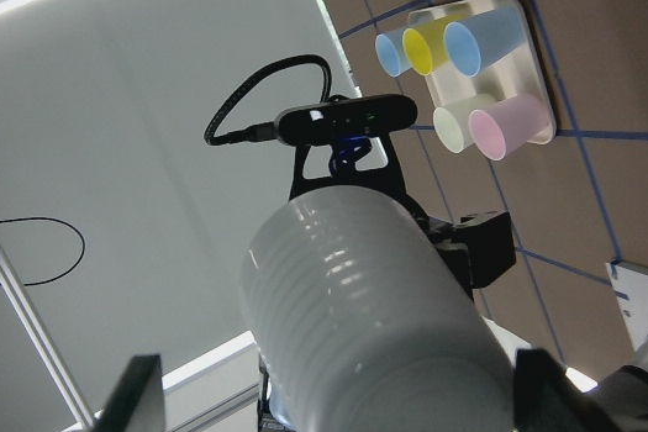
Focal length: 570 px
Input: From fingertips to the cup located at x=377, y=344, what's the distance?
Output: approximately 0.020 m
